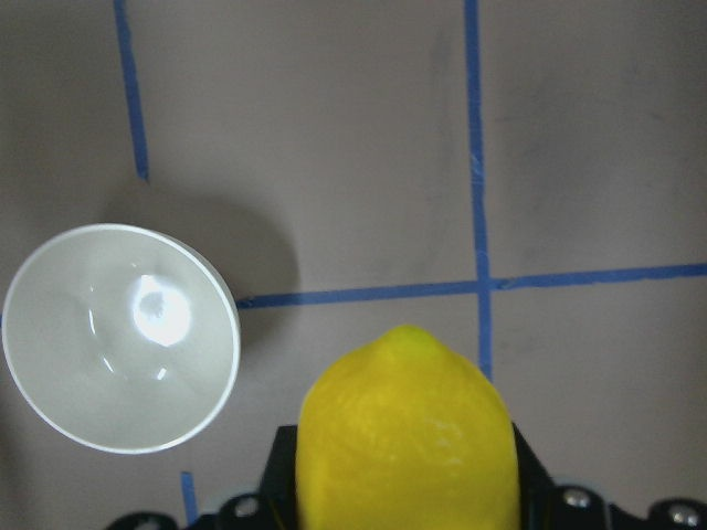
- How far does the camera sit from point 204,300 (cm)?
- 37.7 cm
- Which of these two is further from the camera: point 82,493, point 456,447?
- point 82,493
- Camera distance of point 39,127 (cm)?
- 36.7 cm
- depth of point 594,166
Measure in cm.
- 37.1 cm
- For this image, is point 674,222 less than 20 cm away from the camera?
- no
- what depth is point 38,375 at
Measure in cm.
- 33.7 cm
